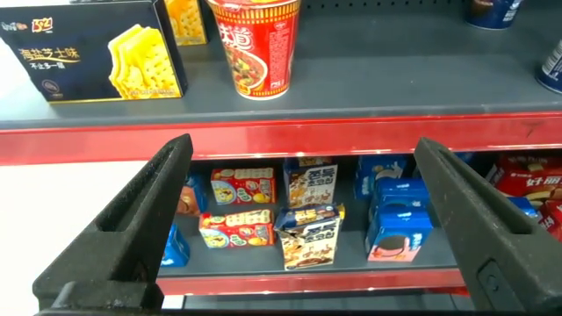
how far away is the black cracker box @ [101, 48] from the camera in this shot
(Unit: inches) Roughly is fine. About 11 in from the camera.
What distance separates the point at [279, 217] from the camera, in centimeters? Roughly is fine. The depth is 51 cm.
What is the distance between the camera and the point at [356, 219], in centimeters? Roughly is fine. Its depth is about 68 cm.
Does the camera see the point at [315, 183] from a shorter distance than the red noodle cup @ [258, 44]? no
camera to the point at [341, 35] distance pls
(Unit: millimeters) About 435 mm from the camera.
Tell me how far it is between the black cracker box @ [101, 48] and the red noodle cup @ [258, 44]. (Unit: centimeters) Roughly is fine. Best guess: 16 cm.
